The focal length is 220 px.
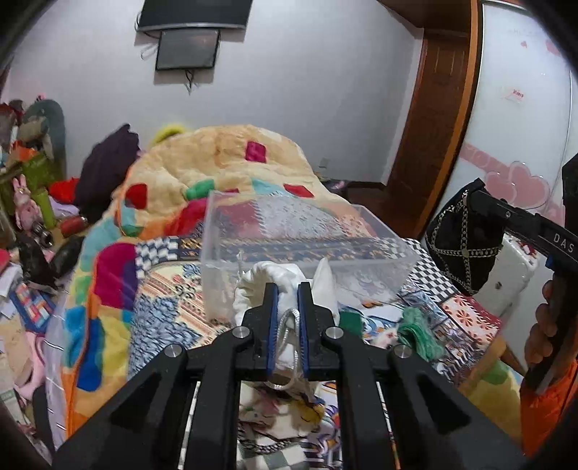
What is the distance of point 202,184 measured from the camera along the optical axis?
62.3cm

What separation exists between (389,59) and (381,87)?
1.075 feet

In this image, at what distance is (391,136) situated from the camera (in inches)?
79.78

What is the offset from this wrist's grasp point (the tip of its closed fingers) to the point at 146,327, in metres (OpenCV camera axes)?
(-0.142, 0.059, 0.043)

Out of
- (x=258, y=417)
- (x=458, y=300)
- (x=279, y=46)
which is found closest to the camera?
(x=258, y=417)

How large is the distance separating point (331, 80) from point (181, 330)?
189.4cm

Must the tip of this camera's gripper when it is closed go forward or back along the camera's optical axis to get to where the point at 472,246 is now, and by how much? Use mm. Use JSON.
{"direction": "forward", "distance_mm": 22}

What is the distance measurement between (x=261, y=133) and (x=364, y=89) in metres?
1.405

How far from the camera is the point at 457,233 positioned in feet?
0.555

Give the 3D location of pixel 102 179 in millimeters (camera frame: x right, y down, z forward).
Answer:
(-658, -189, 554)

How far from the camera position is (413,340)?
15.5 cm

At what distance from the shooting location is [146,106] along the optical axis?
1.073 m

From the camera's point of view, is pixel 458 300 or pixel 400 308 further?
pixel 458 300

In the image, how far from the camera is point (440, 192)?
3.727ft

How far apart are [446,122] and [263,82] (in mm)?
1591

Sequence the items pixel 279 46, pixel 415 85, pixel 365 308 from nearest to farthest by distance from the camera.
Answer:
pixel 365 308, pixel 279 46, pixel 415 85

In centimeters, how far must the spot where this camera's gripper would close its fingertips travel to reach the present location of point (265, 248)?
21.1

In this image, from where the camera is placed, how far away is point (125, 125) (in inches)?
29.01

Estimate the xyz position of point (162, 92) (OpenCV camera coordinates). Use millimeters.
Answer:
(-840, -926, 1066)

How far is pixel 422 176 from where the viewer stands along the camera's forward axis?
1811mm

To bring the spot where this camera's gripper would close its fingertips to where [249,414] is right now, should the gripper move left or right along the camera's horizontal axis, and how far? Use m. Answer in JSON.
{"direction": "left", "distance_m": 0.027}

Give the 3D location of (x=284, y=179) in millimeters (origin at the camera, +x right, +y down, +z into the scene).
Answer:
(-19, -188, 757)

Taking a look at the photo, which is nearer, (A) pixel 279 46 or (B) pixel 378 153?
(A) pixel 279 46

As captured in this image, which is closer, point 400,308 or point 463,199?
point 463,199

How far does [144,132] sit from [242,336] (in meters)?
1.644

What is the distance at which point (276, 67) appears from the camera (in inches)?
49.68

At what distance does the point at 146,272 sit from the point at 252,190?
377 mm
